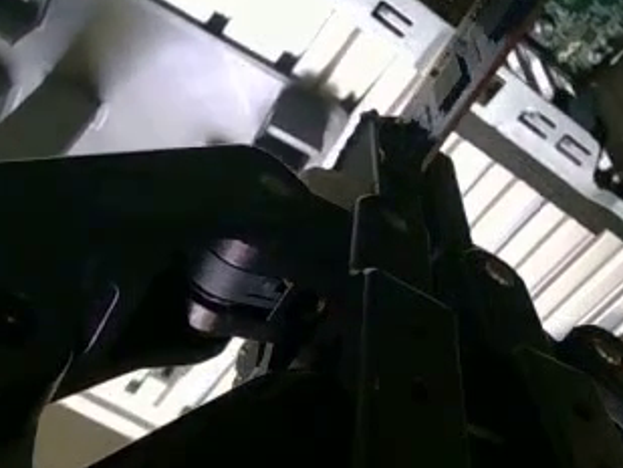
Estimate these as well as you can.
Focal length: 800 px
distance camera the surface at (47, 204)
Answer in cm. Leave out the unit. 8.8
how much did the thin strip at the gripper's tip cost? can't tell from the photo
Camera-to-ram at (511, 11) range? Answer in cm. Leave out the unit. 14.3
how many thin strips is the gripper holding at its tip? it looks like it's holding one.
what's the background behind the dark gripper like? it's a bright, pale surface with rows of parallel ridges or slots, maybe computer hardware.
Does the camera see the surface at (621, 115) from a shorter distance than the surface at (277, 311)? no
